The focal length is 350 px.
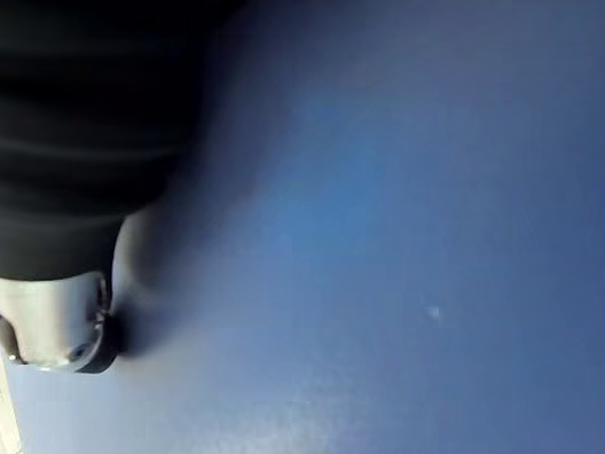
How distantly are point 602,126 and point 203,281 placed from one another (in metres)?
0.074

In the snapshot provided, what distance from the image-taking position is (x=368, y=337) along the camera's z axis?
61mm

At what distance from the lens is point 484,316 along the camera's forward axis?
0.179ft

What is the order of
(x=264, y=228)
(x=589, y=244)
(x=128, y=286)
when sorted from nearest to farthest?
(x=589, y=244), (x=264, y=228), (x=128, y=286)

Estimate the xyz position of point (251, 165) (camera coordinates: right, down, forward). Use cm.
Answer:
(-1.0, -1.2, 6.9)

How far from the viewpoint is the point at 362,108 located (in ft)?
0.190

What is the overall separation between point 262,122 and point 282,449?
67 millimetres

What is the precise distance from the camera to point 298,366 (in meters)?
0.067

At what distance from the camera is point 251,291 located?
0.071 m

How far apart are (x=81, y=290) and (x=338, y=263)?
0.062 metres

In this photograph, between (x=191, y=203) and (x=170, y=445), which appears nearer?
(x=191, y=203)

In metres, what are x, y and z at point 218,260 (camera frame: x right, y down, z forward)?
(-0.019, 0.008, 0.075)

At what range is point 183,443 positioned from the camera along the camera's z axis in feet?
0.355

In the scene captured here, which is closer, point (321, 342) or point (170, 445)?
point (321, 342)

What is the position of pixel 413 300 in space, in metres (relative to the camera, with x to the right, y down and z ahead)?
(0.018, 0.012, 0.058)

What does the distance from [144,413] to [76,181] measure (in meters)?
0.097

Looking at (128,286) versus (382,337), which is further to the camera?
(128,286)

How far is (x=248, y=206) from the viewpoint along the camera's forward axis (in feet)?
0.229

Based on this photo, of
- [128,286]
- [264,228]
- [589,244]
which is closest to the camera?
[589,244]

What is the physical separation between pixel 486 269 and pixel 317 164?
3.2 centimetres

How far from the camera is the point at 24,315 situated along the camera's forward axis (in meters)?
0.073

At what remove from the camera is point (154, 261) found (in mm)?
88

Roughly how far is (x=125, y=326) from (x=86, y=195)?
7.0 centimetres
